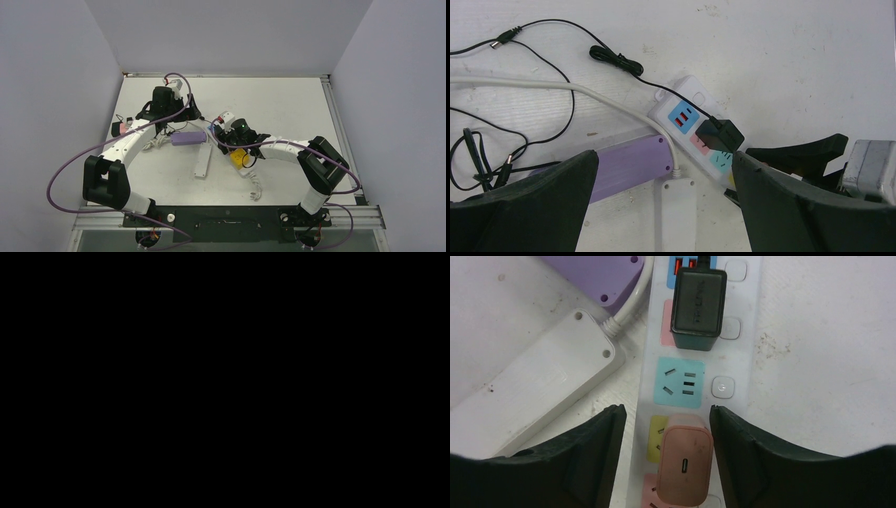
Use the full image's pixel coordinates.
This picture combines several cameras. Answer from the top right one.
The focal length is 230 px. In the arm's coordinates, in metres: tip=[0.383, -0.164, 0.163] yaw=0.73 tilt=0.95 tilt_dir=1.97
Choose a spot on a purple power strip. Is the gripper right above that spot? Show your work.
Purple power strip: at (629, 165)
Spot straight below the gripper: (622, 142)
Gap right in the image ≈ 0.006 m
Gap up in the image ≈ -0.027 m
Image right, in the arm's axes = (cos(yaw), sin(yaw)) = (cos(0.73), sin(0.73)) = (0.745, 0.667)
Image up, in the arm's axes = (-sin(yaw), cos(yaw)) = (-0.667, 0.745)
Move = gap right × image right + gap up × image up = 0.006 × (0.745, 0.667) + (-0.027) × (-0.667, 0.745) = (0.022, -0.016) m
New position = tip + move = (0.383, -0.164) + (0.022, -0.016) = (0.405, -0.180) m
Length of the move = √(0.022² + (-0.016)²) = 0.027 m
Lined up (within 0.02 m)? 0.027 ≥ 0.02, so no
